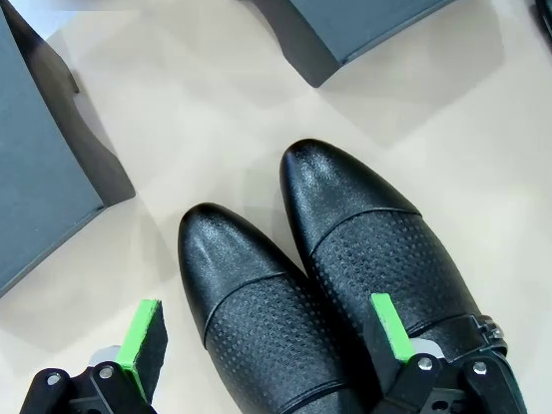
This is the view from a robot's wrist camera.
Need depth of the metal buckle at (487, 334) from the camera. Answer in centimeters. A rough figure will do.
About 16 centimeters

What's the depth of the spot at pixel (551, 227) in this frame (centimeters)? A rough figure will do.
About 24 centimeters

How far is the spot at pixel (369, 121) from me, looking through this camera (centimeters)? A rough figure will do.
About 26 centimeters

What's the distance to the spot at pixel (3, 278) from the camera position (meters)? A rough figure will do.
About 0.21 meters

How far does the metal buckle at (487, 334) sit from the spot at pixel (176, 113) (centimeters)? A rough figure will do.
About 27 centimeters

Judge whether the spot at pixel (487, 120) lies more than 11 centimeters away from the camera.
Yep

